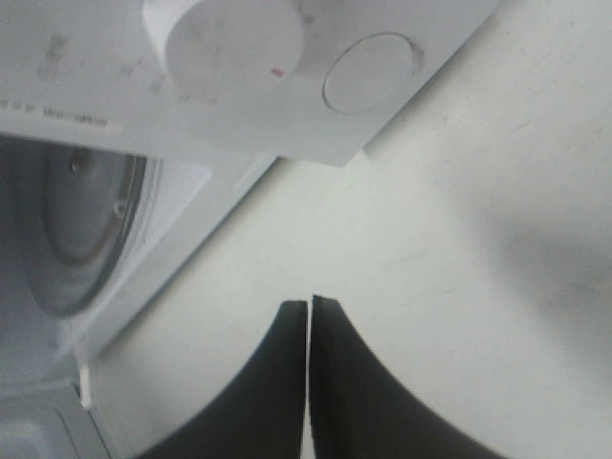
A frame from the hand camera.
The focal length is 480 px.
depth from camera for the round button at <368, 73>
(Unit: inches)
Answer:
It's about 6 in away.
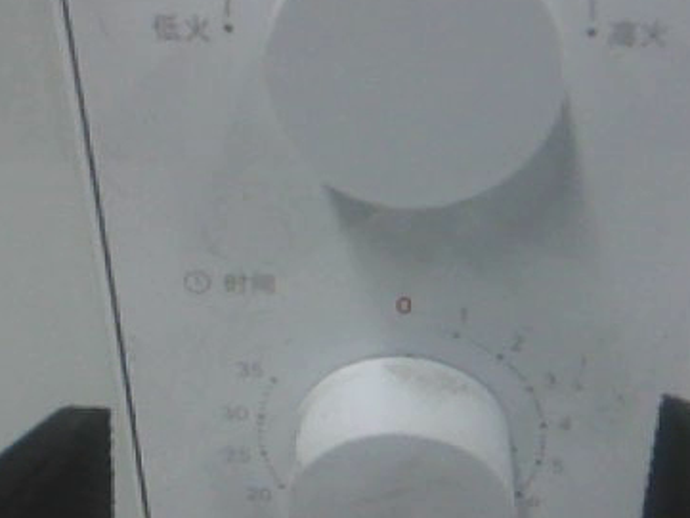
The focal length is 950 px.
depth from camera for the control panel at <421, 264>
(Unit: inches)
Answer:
It's about 6 in away.
